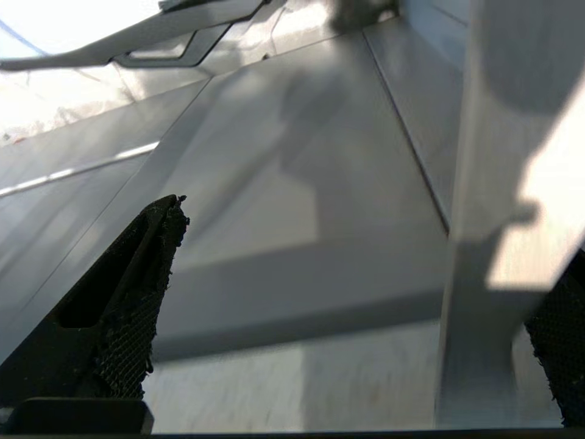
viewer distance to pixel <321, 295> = 21.2 cm
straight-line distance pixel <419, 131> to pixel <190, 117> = 38.2 cm
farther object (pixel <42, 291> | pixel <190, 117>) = pixel <190, 117>
